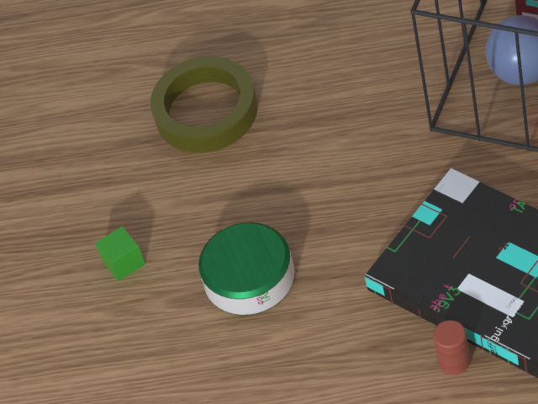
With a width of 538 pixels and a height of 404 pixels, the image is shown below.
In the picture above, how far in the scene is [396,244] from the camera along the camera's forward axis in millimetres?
1891

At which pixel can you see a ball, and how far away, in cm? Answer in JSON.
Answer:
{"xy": [507, 52], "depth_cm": 196.3}

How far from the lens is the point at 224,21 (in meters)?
2.123

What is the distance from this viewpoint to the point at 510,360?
71.56 inches

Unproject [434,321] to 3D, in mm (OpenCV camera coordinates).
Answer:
(147, 106, 1855)

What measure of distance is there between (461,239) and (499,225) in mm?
37

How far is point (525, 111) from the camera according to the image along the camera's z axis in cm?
191.5

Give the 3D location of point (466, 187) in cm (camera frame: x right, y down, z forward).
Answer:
(18.2, -1.4, 191.7)

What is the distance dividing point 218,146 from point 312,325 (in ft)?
0.762

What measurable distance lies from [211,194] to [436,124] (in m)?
0.226

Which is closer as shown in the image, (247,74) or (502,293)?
(502,293)

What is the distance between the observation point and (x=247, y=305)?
6.178 ft

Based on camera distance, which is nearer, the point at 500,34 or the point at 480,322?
the point at 480,322

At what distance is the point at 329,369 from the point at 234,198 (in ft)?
0.724

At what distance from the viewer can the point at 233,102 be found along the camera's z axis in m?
2.056

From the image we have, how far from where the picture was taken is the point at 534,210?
1.888 meters

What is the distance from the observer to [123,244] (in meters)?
1.933
